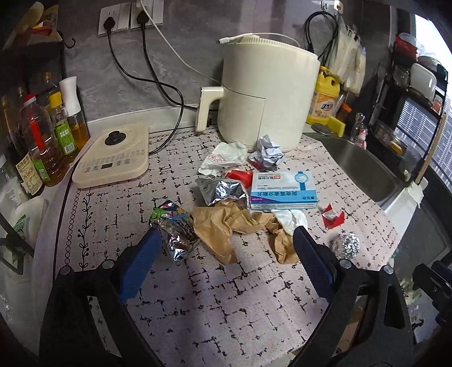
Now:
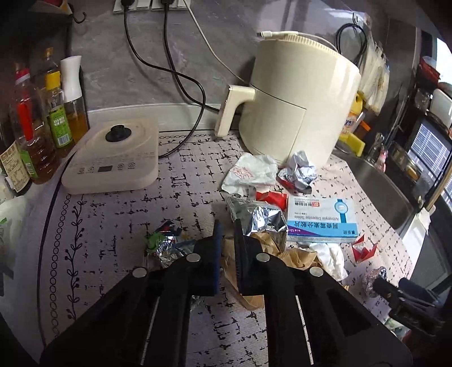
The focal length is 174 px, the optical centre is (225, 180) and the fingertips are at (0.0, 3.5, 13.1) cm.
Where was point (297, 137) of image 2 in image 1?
[261, 124]
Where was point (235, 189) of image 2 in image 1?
[210, 171]
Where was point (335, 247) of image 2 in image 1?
[297, 212]
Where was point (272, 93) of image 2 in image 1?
[235, 89]
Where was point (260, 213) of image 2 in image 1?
[224, 186]
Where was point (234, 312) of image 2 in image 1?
[204, 264]
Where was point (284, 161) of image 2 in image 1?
[254, 146]
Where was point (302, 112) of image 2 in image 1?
[262, 102]
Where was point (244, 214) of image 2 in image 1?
[209, 187]
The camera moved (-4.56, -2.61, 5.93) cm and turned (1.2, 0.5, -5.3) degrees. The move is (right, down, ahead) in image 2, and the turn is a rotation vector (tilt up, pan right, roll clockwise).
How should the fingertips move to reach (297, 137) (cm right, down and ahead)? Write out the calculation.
In image 1: (261, 124)
Lens distortion: too large to triangulate
Depth ≈ 28.3 cm
Right of the camera ≈ 12.6 cm
Down from the camera ≈ -7.8 cm
Offset = (right, down, depth) − fingertips = (12.6, -7.8, 28.3) − (0.0, 3.5, 13.1) = (12.6, -11.3, 15.2) cm
Is that point where the fingertips would close? no
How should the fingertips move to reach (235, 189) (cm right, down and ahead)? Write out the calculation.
In image 1: (210, 171)
Lens distortion: small
Corrected for the turn = (210, 171) rotated by (-1.2, -0.5, 5.3) degrees = (209, 173)
Parallax in x = 209 − 235 = -26 px
Pixels from centre = 209 − 225 = -16 px
Depth = (focal length × move right − pixels from centre × move ahead) ÷ parallax = (174 × (-4.56) − (-16) × 5.93) ÷ (-26) = (-793.44 − (-94.88)) ÷ (-26) = -698.56 ÷ (-26) = 26.9 cm
Right of the camera ≈ 1.5 cm
Down from the camera ≈ 1.2 cm
Offset = (right, down, depth) − fingertips = (1.5, 1.2, 26.9) − (0.0, 3.5, 13.1) = (1.5, -2.3, 13.8) cm
Is that point where the fingertips would close? no
